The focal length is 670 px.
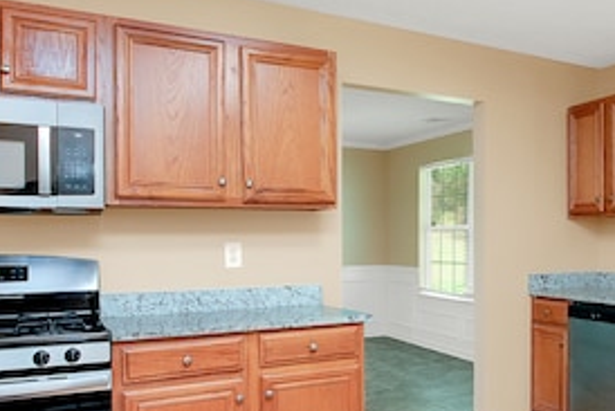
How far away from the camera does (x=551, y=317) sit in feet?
12.9

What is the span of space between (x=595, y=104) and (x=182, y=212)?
2556 mm

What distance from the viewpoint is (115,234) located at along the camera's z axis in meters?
3.29

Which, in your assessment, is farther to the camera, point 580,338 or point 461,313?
point 461,313

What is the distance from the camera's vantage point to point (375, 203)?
8.08 m

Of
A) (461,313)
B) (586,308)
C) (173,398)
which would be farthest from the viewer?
(461,313)

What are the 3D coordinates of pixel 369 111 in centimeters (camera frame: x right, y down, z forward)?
(58, -82, 592)

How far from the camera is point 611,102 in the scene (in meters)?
3.88

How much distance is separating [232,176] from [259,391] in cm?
97

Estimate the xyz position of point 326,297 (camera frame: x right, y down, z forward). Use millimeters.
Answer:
(125, 499, 3622)

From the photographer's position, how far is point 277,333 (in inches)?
115

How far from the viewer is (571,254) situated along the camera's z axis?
4276 mm

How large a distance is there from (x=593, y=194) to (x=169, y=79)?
2.58m

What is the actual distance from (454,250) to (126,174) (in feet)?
14.6

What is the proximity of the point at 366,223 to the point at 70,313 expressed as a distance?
5219mm

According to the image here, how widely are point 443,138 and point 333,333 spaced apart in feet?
14.3

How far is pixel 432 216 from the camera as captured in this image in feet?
23.8

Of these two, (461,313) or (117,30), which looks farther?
(461,313)

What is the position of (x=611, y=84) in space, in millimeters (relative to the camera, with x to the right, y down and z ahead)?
(2085, -841, 4285)

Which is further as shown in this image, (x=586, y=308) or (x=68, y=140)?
(x=586, y=308)

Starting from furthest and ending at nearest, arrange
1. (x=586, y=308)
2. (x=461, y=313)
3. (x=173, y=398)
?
(x=461, y=313) > (x=586, y=308) > (x=173, y=398)

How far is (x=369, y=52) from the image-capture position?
12.4 ft

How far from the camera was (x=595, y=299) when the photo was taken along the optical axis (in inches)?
141
